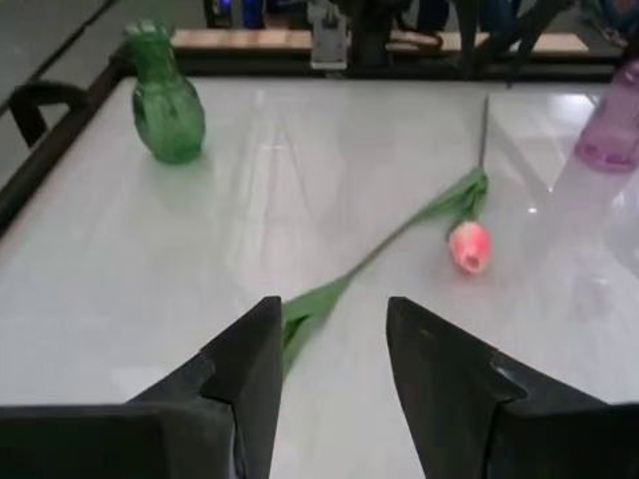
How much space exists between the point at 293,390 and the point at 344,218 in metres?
0.18

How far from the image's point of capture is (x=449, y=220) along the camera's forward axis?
418mm

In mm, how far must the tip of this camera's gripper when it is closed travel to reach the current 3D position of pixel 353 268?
262

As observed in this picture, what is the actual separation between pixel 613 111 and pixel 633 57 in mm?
227

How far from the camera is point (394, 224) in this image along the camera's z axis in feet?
1.35

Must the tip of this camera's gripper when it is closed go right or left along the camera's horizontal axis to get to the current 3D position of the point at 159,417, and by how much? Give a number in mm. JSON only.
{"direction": "left", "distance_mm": 17}

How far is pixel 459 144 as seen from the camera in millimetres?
510

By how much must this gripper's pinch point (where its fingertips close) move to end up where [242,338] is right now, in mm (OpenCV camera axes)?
(-18, -2, -31)

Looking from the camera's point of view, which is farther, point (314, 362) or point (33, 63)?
point (33, 63)

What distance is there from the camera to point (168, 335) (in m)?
0.32

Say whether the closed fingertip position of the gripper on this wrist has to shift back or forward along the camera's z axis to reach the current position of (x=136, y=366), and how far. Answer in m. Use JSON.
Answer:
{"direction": "forward", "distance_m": 0.192}

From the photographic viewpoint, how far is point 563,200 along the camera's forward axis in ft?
1.46

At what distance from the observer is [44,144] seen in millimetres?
471

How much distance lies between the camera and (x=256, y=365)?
0.07 m

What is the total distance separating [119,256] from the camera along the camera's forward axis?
1.232 feet

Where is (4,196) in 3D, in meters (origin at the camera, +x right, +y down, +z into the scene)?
(-0.312, -0.043, 0.406)

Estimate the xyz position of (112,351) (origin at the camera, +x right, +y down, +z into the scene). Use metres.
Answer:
(-0.153, 0.083, 0.309)

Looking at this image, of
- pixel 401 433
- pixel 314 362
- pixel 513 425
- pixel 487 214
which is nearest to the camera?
pixel 513 425

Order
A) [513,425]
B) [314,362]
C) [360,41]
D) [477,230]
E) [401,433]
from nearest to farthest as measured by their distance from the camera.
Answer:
[513,425]
[401,433]
[314,362]
[477,230]
[360,41]

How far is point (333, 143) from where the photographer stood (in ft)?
1.67

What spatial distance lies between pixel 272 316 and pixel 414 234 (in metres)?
0.33

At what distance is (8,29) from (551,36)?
12.310 ft

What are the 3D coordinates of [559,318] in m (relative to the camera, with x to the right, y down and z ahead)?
(0.186, 0.062, 0.343)

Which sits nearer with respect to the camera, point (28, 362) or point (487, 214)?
point (28, 362)

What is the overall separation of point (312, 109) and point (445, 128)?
0.550 feet

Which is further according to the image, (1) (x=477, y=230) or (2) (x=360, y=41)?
(2) (x=360, y=41)

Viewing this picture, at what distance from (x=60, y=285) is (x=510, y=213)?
415 millimetres
